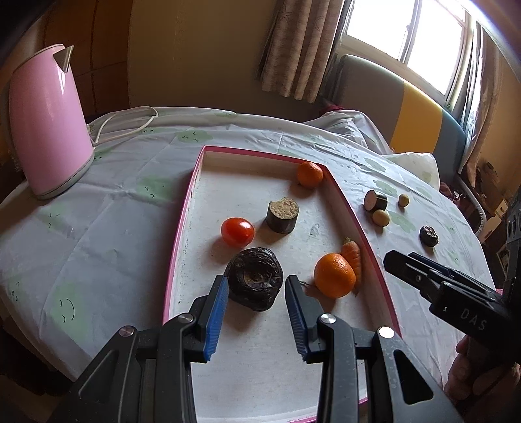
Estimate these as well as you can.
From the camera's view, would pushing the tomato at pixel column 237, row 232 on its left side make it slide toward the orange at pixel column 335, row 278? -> yes
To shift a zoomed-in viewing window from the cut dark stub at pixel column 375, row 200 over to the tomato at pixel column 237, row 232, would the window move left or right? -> left
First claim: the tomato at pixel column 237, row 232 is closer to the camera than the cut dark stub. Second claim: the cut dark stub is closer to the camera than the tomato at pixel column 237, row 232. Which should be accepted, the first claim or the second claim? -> the first claim
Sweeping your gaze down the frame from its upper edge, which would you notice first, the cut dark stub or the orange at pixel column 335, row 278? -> the cut dark stub
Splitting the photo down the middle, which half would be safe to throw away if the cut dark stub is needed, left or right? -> left
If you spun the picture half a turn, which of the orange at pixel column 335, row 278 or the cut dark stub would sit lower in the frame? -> the cut dark stub
